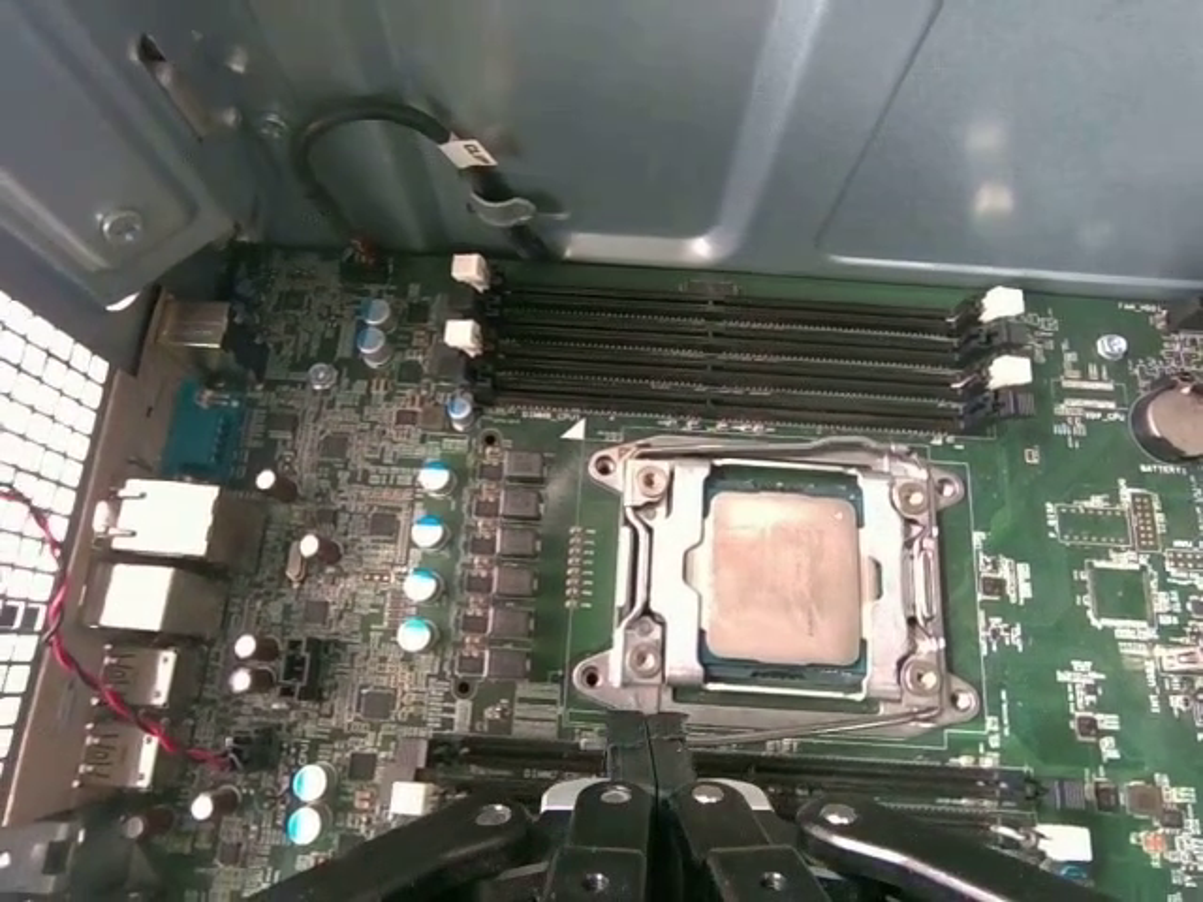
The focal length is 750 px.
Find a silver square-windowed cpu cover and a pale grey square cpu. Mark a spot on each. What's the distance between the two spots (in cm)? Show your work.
Silver square-windowed cpu cover: at (685, 564), depth ≈ 19.2 cm
Pale grey square cpu: at (779, 574), depth ≈ 18.9 cm
Gap across the image ≈ 2.4 cm
Depth gap = 19.2 - 18.9 = 0.3 cm
Total distance = √(gap across the image² + depth gap²) = √(2.4² + 0.3²) = 2.4 cm
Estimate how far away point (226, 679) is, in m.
0.19
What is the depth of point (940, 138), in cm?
16.7
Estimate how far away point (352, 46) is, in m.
0.15
